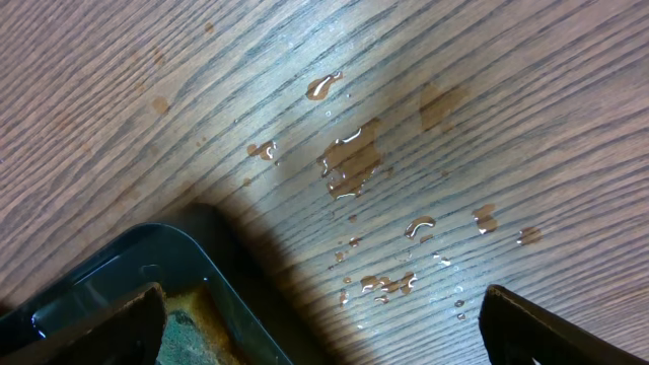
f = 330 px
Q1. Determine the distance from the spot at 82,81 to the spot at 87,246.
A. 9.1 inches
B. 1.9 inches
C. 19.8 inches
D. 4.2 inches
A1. D. 4.2 inches

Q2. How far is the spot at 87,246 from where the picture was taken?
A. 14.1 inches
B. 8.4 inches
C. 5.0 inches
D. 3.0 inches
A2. B. 8.4 inches

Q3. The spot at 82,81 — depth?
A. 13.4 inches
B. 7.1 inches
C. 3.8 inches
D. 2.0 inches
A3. B. 7.1 inches

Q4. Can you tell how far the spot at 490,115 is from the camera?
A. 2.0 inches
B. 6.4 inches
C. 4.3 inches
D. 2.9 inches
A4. B. 6.4 inches

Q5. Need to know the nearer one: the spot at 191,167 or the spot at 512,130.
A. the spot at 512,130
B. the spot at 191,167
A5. A. the spot at 512,130

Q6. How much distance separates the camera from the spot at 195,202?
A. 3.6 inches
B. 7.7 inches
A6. B. 7.7 inches

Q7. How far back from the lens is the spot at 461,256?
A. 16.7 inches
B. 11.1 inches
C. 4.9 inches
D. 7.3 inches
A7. D. 7.3 inches

